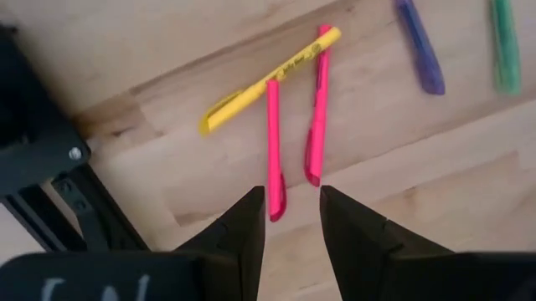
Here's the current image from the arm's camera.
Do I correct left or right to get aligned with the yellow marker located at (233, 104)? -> left
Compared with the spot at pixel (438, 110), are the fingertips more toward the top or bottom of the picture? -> bottom
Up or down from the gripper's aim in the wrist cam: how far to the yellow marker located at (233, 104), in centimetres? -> 1.7 cm up
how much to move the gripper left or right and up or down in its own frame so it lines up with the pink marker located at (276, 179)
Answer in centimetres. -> 0.5 cm left; 5.0 cm down
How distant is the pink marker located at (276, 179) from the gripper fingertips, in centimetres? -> 13.4 cm
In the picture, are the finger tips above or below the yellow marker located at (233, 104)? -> below
